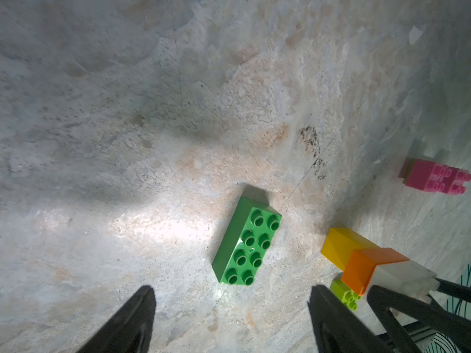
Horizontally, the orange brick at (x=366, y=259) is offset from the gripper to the right.
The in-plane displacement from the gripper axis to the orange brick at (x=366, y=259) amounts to 11.4 cm to the right and 4.4 cm down.
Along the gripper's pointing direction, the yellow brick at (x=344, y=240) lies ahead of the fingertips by 9.1 cm.
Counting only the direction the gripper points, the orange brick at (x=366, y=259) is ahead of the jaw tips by 6.0 cm.
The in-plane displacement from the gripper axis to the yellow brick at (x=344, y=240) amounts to 11.4 cm to the right and 5.4 cm down.
